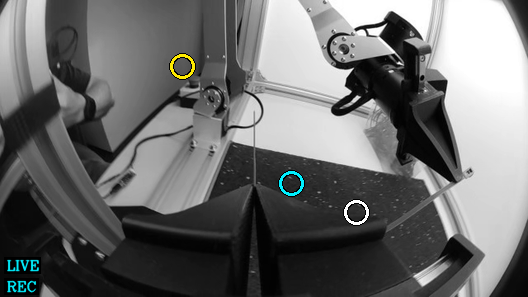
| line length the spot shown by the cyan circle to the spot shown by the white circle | 14.1 centimeters |
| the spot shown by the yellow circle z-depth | 208.2 centimeters |
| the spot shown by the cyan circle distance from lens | 34.2 centimeters |
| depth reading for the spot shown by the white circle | 30.0 centimeters |
